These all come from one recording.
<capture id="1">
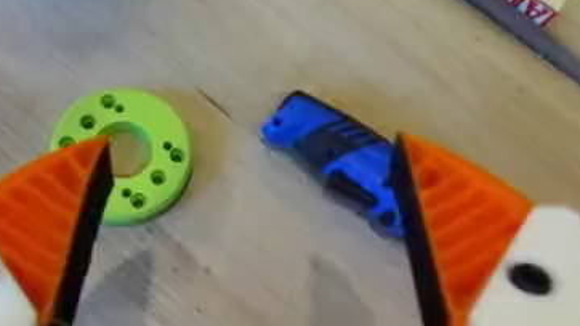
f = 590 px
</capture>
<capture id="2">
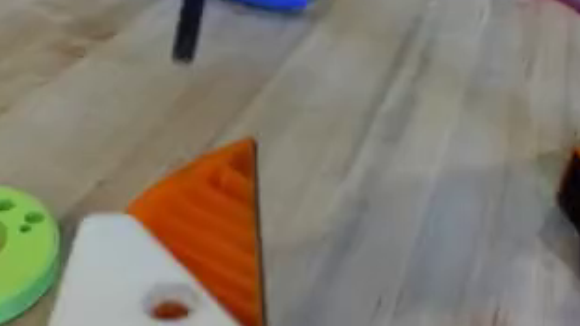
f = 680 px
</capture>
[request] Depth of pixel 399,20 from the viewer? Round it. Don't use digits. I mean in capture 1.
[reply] Forty-eight centimetres
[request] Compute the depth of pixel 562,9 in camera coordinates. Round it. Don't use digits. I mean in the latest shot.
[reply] Seventy-six centimetres
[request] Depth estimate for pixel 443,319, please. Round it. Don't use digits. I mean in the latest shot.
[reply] Thirty-eight centimetres
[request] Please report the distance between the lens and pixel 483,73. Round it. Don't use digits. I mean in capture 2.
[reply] Sixty-one centimetres
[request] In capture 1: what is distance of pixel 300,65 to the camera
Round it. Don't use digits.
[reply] Forty-four centimetres
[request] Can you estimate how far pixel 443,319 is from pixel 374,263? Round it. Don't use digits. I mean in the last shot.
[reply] Five centimetres
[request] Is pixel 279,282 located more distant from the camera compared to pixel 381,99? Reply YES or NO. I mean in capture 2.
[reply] NO
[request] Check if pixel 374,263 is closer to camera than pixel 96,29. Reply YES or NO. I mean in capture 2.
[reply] YES
